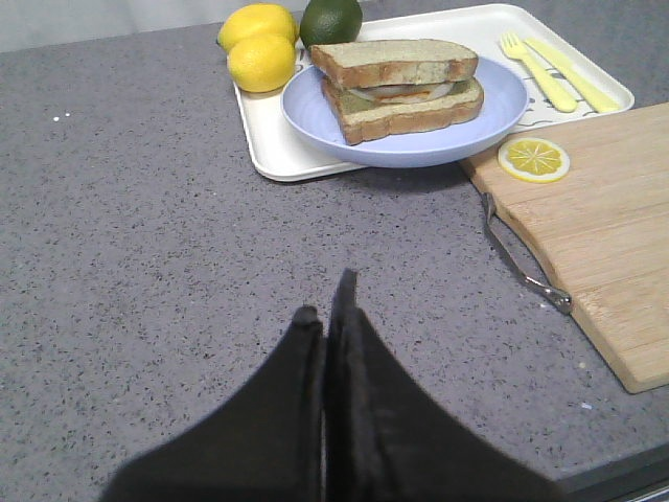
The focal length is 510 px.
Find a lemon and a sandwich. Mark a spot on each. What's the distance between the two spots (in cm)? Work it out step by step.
Lemon: pixel (533, 159), depth: about 43.2 cm
Sandwich: pixel (387, 88), depth: about 46.8 cm
Gap across the image: about 13.8 cm
Depth gap = 46.8 - 43.2 = 3.6 cm
Total distance = sqrt(gap across the image^2 + depth gap^2) = sqrt(13.8^2 + 3.6^2) = 14.3 cm
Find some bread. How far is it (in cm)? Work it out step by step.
Position in the image: (372, 63)
Opposite edges: (318, 67), (477, 57)
Size in the image = sqrt((477 - 318)^2 + (67 - 57)^2) = 159 px
True size: about 14.3 cm
Distance from the camera = focal length * true size / size in the image = 510 * 14.3 / 159 = 45.9 cm
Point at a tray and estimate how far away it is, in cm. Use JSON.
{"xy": [282, 157], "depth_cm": 47.3}
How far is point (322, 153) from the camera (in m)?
0.474
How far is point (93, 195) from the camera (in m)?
0.450
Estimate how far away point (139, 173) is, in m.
0.469
